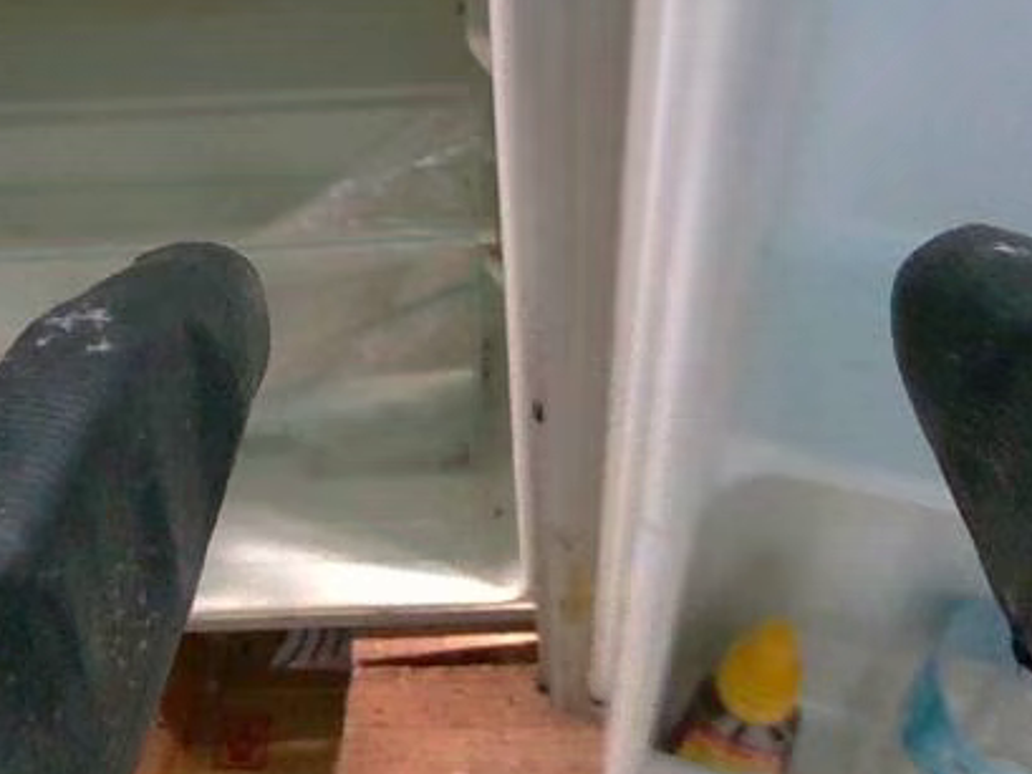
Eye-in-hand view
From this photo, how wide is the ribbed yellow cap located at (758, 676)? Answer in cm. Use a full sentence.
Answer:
The span of the ribbed yellow cap located at (758, 676) from edge to edge is 3.3 centimetres.
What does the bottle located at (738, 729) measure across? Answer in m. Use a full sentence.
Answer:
Side to side, the width of the bottle located at (738, 729) is about 0.039 metres.
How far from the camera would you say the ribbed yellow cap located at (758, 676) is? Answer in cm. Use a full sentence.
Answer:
The camera sees the ribbed yellow cap located at (758, 676) at a depth of 40.6 centimetres.
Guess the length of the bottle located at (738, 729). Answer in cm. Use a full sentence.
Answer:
The real-world length of the bottle located at (738, 729) comes to approximately 5.9 centimetres.
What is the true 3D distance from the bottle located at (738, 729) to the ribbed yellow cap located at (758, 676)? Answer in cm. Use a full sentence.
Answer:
The estimated distance from the ribbed yellow cap located at (758, 676) to the bottle located at (738, 729) is 2.5 centimetres.
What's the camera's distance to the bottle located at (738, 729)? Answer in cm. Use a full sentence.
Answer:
Relative to the camera, the bottle located at (738, 729) sits at a depth of 41.1 centimetres.
